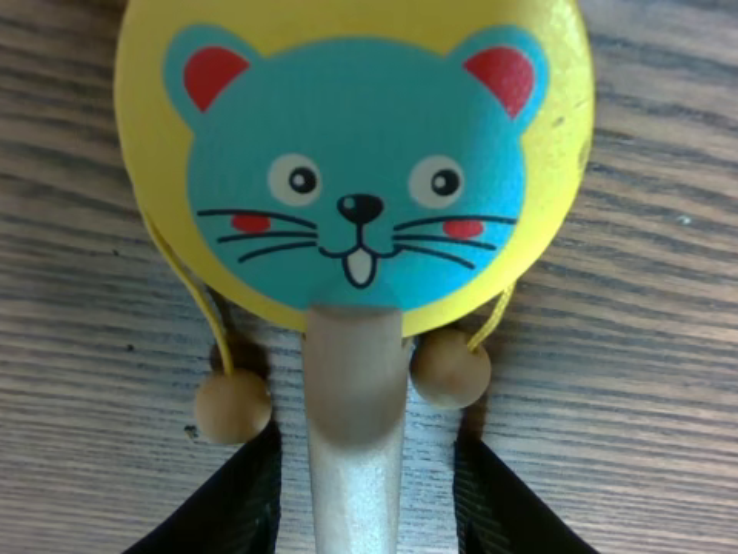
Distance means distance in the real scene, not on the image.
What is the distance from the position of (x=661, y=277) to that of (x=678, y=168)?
0.02m

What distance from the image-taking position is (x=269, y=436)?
9.0 cm

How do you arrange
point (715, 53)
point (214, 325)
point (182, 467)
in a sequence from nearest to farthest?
point (715, 53) → point (214, 325) → point (182, 467)

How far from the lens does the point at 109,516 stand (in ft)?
0.36

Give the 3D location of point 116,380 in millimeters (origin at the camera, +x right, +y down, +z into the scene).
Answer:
(-44, 18, 86)

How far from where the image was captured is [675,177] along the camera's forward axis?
6.3 cm

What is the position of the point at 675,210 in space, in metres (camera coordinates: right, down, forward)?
(0.041, -0.009, 0.066)

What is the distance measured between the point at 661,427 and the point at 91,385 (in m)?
0.10

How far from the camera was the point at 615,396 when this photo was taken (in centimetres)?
8.5

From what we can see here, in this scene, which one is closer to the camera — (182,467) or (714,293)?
(714,293)

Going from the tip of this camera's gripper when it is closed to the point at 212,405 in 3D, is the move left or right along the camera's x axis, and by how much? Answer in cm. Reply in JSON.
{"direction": "left", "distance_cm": 2.5}

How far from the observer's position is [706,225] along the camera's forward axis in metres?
0.07

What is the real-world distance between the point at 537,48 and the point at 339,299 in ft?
0.11

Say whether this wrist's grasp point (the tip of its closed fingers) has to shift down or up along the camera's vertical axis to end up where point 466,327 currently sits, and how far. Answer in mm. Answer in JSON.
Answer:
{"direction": "up", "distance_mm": 26}

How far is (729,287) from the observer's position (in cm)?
7.2

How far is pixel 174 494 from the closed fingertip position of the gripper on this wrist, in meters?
0.04

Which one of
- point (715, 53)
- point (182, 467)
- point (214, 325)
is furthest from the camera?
point (182, 467)

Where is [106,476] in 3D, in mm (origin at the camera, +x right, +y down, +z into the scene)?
(-54, 41, 102)

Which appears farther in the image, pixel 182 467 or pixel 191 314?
pixel 182 467

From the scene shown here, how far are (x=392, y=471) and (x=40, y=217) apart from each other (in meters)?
0.06

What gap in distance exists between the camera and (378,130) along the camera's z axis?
0.05 m

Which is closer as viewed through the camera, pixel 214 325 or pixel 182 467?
pixel 214 325

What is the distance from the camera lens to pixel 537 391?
8.5 centimetres

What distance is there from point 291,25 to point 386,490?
67mm

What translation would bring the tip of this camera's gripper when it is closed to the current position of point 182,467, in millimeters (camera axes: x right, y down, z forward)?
(-37, 4, 4)

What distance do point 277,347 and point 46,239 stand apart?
0.120ft

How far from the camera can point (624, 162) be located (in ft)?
0.20
